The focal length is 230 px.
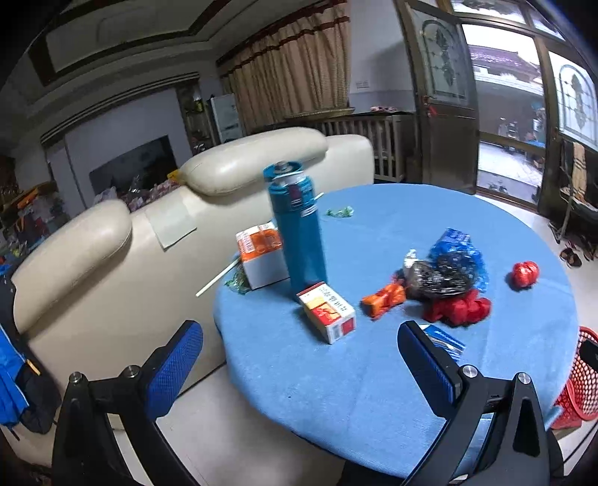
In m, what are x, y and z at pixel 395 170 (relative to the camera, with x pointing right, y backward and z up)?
(0.984, -2.066, 0.874)

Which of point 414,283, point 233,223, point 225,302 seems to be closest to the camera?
point 414,283

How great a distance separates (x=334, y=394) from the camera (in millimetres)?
258

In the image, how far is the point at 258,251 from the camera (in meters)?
0.45

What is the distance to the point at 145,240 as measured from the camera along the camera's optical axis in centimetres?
49.5

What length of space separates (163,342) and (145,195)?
8.287 ft

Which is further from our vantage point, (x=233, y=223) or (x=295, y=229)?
(x=233, y=223)

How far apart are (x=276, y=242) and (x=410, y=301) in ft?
0.91

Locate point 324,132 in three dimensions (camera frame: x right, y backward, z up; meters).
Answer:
(0.310, -2.364, 1.424)

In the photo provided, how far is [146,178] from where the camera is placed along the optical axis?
3.12 meters

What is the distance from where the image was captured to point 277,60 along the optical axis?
8.709 ft

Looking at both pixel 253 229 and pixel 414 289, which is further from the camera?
pixel 253 229

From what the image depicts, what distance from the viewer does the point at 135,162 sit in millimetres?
2894

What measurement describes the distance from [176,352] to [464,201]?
2.844 feet

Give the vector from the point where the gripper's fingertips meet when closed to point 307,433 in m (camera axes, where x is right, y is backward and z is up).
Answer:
(0.012, -0.091, -0.182)

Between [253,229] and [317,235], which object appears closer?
[317,235]

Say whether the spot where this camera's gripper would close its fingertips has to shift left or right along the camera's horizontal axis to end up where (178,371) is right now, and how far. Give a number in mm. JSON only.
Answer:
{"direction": "left", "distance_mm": 50}

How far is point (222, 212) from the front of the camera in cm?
63.6

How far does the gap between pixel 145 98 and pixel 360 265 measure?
14.978ft

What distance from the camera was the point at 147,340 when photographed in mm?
544

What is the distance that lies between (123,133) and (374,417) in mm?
4526

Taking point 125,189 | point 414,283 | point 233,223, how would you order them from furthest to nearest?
point 125,189, point 233,223, point 414,283

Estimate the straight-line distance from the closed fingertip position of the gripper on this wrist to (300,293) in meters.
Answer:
0.24

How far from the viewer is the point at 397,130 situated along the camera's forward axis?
1817 mm

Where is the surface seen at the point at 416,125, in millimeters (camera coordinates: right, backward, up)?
(1022, -1561, 1132)

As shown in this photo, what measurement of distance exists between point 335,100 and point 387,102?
755 mm

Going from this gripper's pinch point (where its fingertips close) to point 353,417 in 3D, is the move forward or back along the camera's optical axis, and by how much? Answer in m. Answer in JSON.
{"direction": "forward", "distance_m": 0.095}
